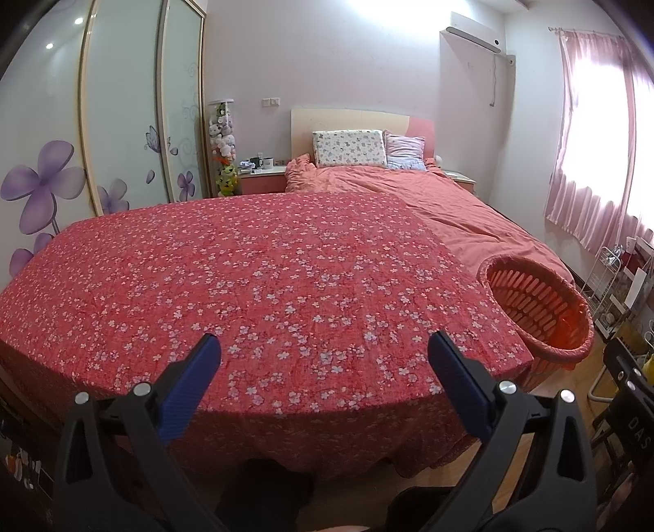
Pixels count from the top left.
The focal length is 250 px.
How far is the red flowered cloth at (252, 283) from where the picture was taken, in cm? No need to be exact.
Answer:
32 centimetres
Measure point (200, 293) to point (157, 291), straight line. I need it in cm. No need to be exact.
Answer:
7 centimetres
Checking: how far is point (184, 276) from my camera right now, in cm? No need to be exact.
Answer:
33 centimetres
